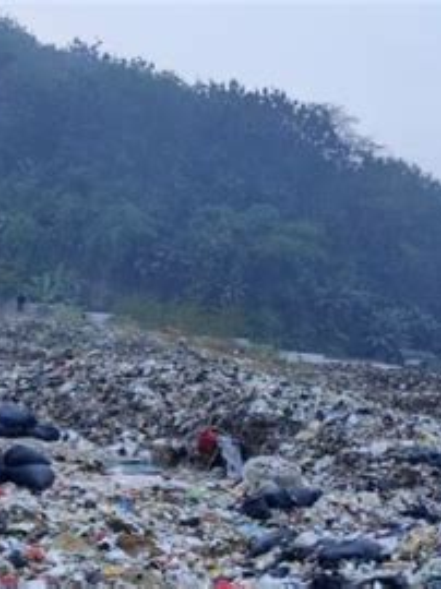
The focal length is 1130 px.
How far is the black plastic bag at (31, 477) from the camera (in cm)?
710.7
